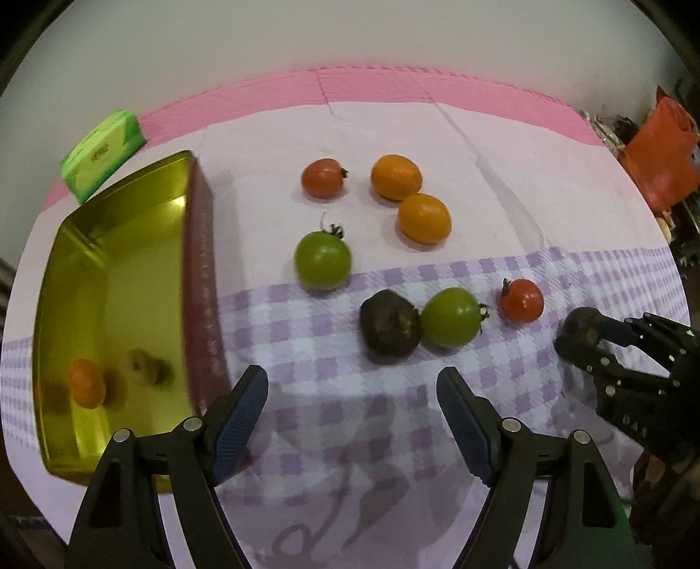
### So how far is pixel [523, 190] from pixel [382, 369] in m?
About 0.234 m.

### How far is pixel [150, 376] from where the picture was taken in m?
About 0.129 m.

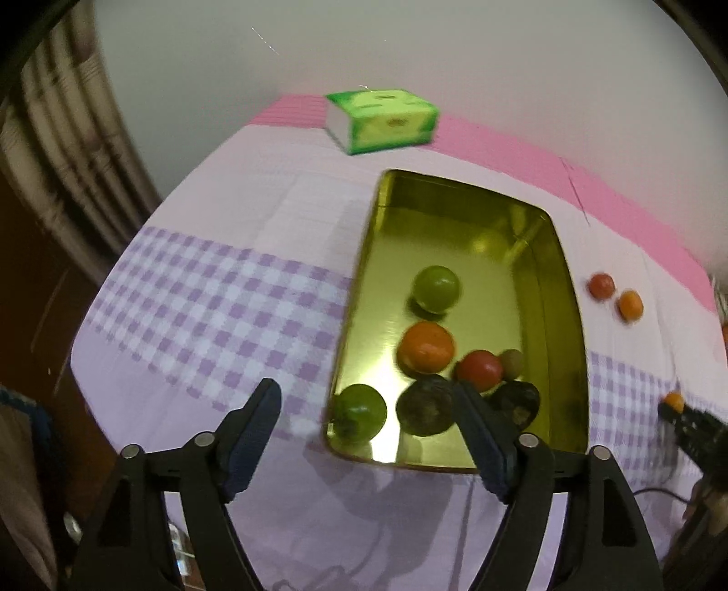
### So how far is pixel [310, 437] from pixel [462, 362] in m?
About 0.117 m.

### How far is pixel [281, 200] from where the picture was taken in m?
About 0.275 m.

